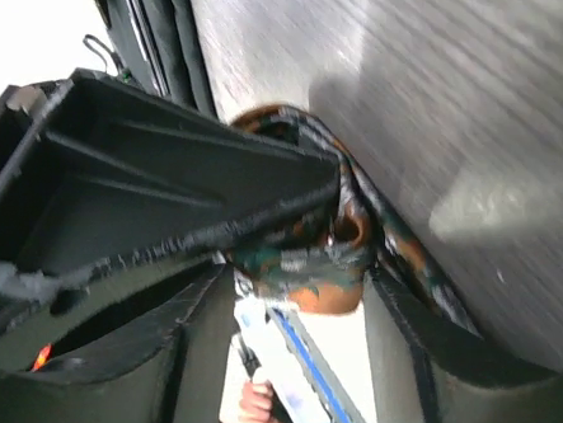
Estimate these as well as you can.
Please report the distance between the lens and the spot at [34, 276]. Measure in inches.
4.5 in
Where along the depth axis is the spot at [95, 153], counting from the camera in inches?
5.3 in
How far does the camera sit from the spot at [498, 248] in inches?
3.9 in
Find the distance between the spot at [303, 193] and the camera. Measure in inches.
5.5 in
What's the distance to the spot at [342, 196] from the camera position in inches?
5.8 in
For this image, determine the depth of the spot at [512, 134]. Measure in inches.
3.2 in
